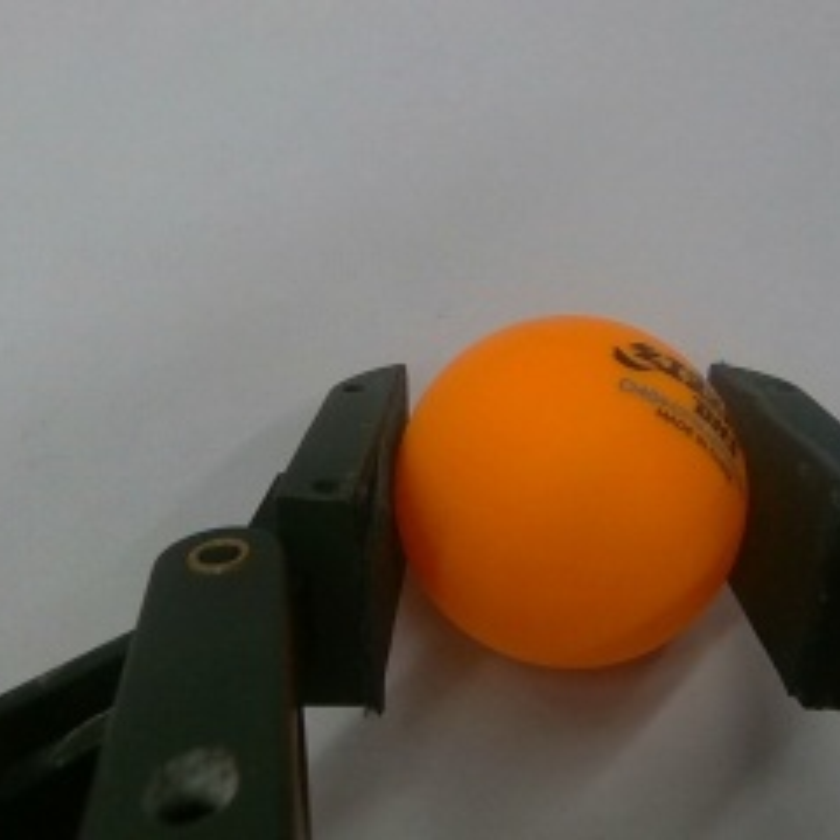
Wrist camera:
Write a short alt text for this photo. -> An orange ball with dark printed text sits between the two black jaws of a gripper, above a pale surface.
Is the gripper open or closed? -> Partly open, with its jaws around something.
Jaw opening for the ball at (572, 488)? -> 3.4 centimetres.
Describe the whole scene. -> Two dark gripper jaws are on either side of a smooth orange ball that has black lettering on its upper right. The background is a plain, pale grey or white surface with soft shadows, and nothing else is in view.
